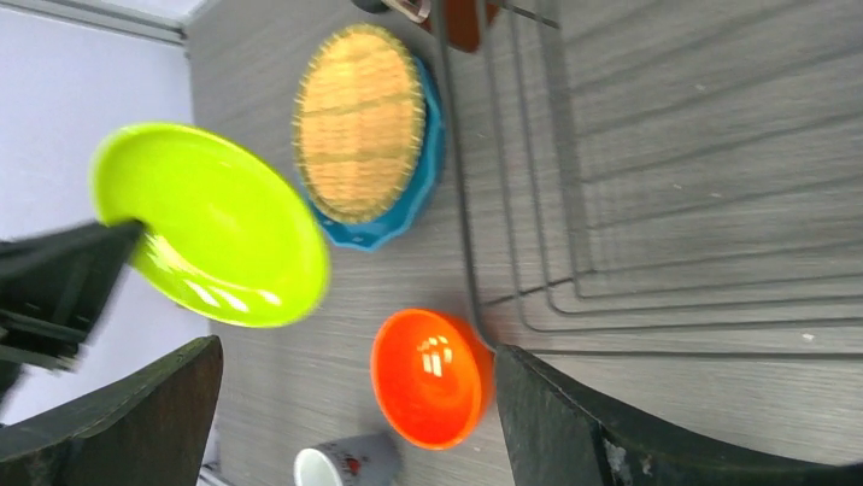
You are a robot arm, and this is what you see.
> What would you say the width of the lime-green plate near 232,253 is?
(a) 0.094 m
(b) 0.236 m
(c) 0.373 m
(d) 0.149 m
(d) 0.149 m
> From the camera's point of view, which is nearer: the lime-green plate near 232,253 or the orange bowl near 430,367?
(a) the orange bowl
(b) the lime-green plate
(b) the lime-green plate
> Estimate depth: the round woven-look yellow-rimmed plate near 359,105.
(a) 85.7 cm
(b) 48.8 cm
(b) 48.8 cm
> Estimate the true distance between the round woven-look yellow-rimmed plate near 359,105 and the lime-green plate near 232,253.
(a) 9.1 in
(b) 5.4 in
(a) 9.1 in
